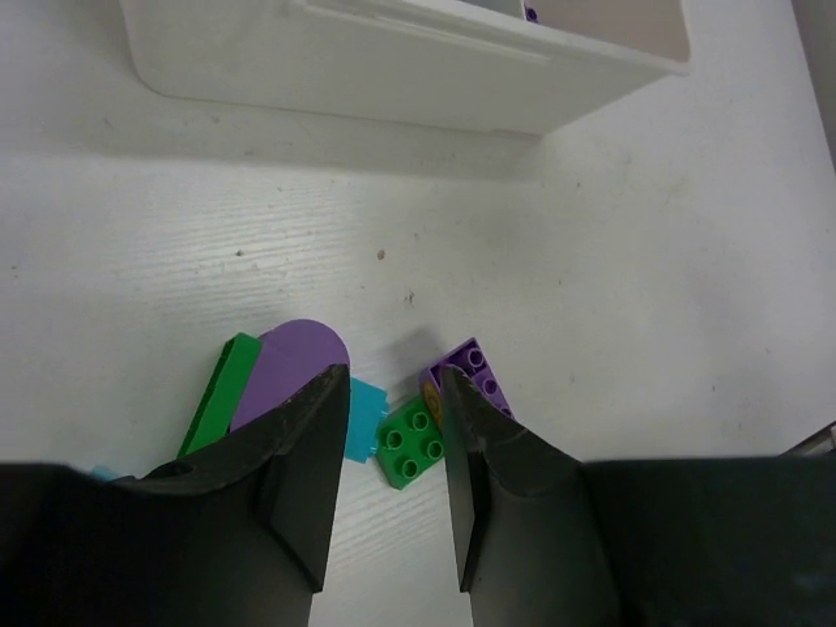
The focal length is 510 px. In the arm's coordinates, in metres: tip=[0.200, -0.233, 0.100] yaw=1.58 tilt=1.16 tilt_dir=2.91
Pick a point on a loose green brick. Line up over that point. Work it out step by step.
Loose green brick: pixel (412, 444)
Going straight down, the gripper lands at: (305, 395)
Error right in the picture ≈ 0.051 m
Error up in the picture ≈ -0.023 m
Picture right, in the arm's axes = (cos(yaw), sin(yaw)) = (cos(1.58), sin(1.58)) = (-0.009, 1.000)
Picture up, in the arm's axes = (-sin(yaw), cos(yaw)) = (-1.000, -0.009)
Move = error right × picture right + error up × picture up = 0.051 × (-0.009, 1.000) + (-0.023) × (-1.000, -0.009) = (0.023, 0.051) m
Goal = tip + move = (0.200, -0.233) + (0.023, 0.051) = (0.223, -0.182) m
Length of the move = √(0.023² + 0.051²) = 0.056 m
Lined up already (within 0.02 m)? 0.056 ≥ 0.02, so no
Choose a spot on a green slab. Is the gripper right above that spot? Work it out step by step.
Green slab: pixel (216, 408)
Going straight down, the gripper lands at: (305, 395)
Error right in the picture ≈ -0.042 m
Error up in the picture ≈ -0.008 m
Picture right, in the arm's axes = (cos(yaw), sin(yaw)) = (cos(1.58), sin(1.58)) = (-0.009, 1.000)
Picture up, in the arm's axes = (-sin(yaw), cos(yaw)) = (-1.000, -0.009)
Move = error right × picture right + error up × picture up = -0.042 × (-0.009, 1.000) + (-0.008) × (-1.000, -0.009) = (0.008, -0.042) m
Goal = tip + move = (0.200, -0.233) + (0.008, -0.042) = (0.208, -0.275) m
Length of the move = √(0.008² + (-0.042)²) = 0.043 m
Lined up (within 0.02 m)? 0.043 ≥ 0.02, so no
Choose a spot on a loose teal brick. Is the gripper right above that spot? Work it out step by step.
Loose teal brick: pixel (366, 418)
Going straight down, the gripper lands at: (305, 395)
Error right in the picture ≈ 0.018 m
Error up in the picture ≈ -0.011 m
Picture right, in the arm's axes = (cos(yaw), sin(yaw)) = (cos(1.58), sin(1.58)) = (-0.009, 1.000)
Picture up, in the arm's axes = (-sin(yaw), cos(yaw)) = (-1.000, -0.009)
Move = error right × picture right + error up × picture up = 0.018 × (-0.009, 1.000) + (-0.011) × (-1.000, -0.009) = (0.011, 0.018) m
Goal = tip + move = (0.200, -0.233) + (0.011, 0.018) = (0.211, -0.215) m
Length of the move = √(0.011² + 0.018²) = 0.021 m
Lined up (within 0.02 m)? 0.021 ≥ 0.02, so no
